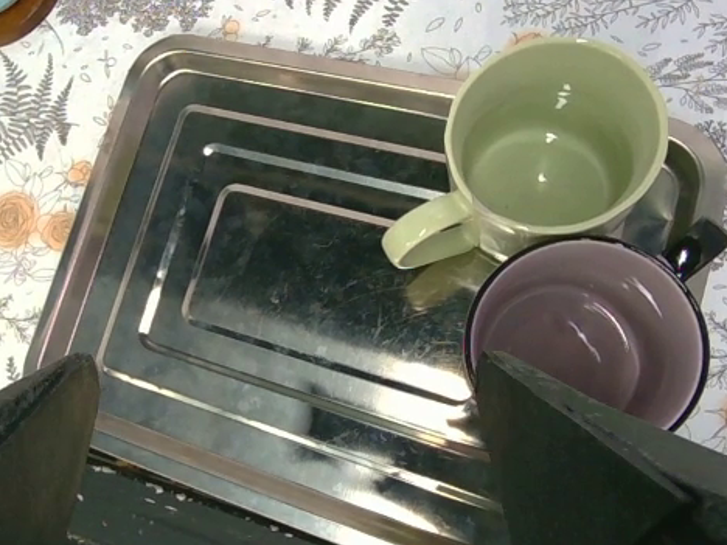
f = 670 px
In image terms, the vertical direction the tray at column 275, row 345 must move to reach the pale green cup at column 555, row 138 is up.
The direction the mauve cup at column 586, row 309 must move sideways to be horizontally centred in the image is left.
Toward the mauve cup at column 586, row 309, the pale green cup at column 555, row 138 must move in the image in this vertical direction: down.
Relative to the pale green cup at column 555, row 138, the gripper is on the left.
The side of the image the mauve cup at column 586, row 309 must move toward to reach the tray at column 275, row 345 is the left.
